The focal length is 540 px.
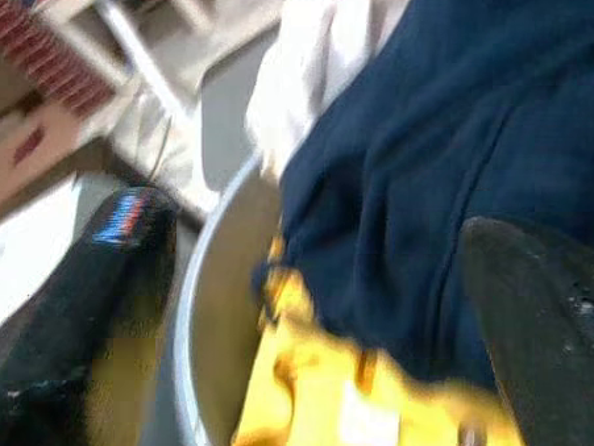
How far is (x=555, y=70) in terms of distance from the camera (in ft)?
0.576

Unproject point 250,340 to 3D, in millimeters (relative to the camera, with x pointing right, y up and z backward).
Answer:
(-32, -79, -360)

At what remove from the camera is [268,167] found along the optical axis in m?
0.384

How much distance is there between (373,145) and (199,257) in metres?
0.183

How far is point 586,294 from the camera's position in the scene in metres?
0.071

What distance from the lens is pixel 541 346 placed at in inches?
3.01

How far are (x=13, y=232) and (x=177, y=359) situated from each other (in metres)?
0.678

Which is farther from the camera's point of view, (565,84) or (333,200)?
(333,200)

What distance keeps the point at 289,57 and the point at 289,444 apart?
0.218m

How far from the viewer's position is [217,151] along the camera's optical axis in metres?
0.730

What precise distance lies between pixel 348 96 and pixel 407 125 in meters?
0.065

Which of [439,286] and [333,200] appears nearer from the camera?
[439,286]

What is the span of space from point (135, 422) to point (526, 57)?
0.173 metres

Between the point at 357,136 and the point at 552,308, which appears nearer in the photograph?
the point at 552,308

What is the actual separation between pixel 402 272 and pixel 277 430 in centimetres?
14.5

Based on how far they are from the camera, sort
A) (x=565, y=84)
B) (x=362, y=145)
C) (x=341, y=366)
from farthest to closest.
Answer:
(x=341, y=366), (x=362, y=145), (x=565, y=84)

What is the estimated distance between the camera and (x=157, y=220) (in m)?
0.087

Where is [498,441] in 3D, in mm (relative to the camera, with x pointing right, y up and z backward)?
(75, -81, -201)

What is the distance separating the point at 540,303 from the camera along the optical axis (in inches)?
3.02

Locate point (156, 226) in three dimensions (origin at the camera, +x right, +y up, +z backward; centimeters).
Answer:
(-2.3, -0.1, -8.5)

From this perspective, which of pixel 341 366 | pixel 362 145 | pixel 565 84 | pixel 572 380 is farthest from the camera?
pixel 341 366

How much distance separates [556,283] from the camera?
0.075 meters

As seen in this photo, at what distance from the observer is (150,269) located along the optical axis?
79 mm
